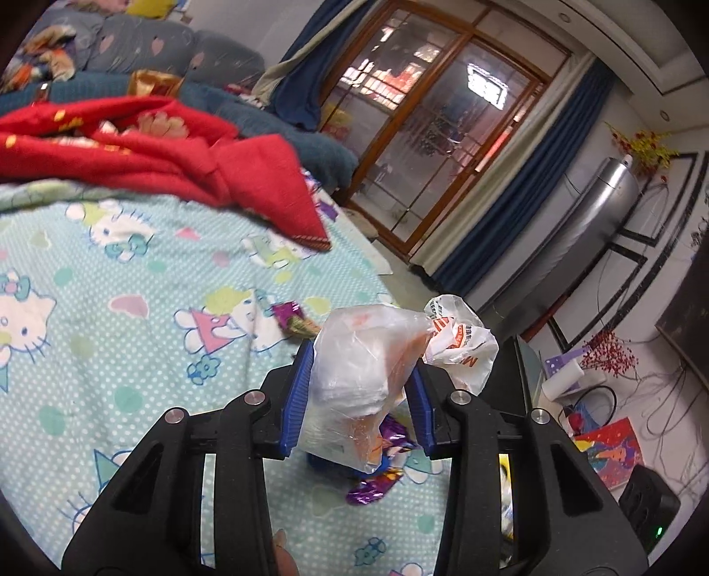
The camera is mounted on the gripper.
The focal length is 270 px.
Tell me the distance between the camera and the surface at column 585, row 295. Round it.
135 centimeters
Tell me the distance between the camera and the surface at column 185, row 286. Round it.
22 centimeters
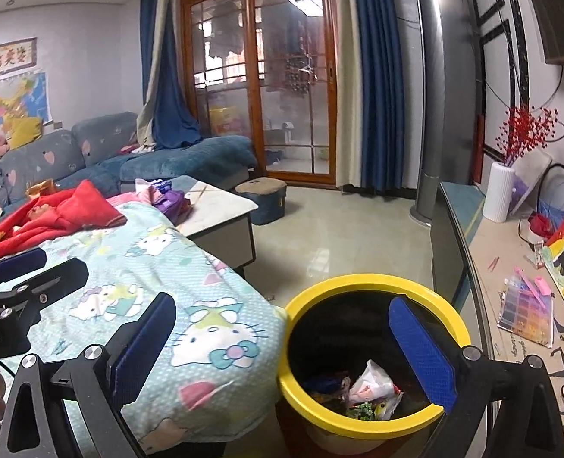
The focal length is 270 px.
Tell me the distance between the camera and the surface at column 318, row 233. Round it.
161 centimeters
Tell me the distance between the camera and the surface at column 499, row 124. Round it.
103 centimeters
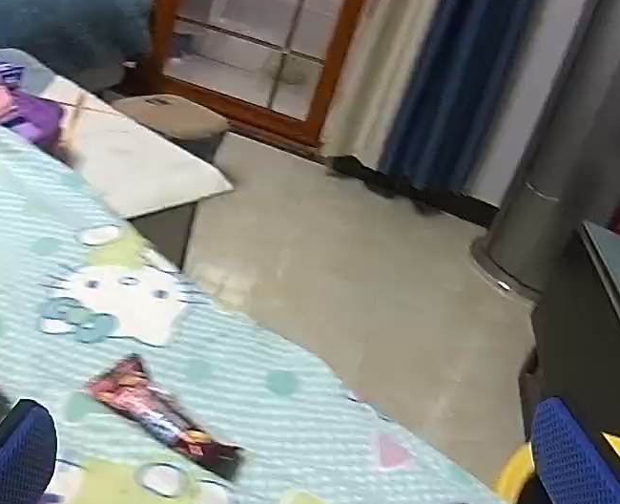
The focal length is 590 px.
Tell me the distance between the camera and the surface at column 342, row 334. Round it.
137 centimeters
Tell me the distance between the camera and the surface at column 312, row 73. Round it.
232 centimeters
